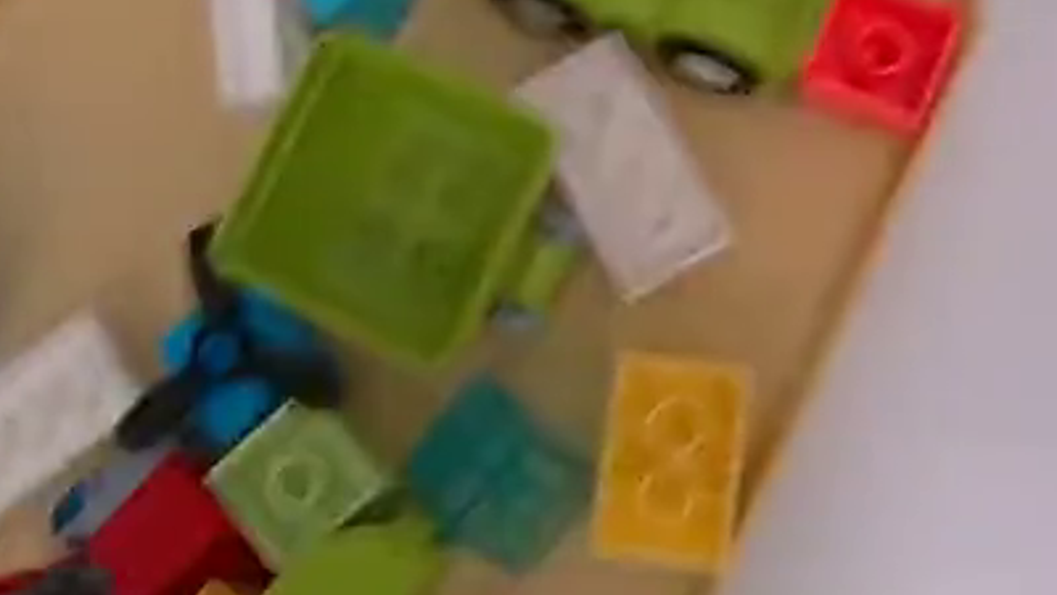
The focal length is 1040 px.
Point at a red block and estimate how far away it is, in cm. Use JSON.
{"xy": [886, 54], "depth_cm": 26.1}
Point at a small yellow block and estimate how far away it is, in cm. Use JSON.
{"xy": [675, 458], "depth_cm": 24.5}
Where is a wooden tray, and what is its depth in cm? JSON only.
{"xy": [72, 112], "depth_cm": 30.1}
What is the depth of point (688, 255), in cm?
26.5
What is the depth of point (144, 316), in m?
0.288
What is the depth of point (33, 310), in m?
0.292
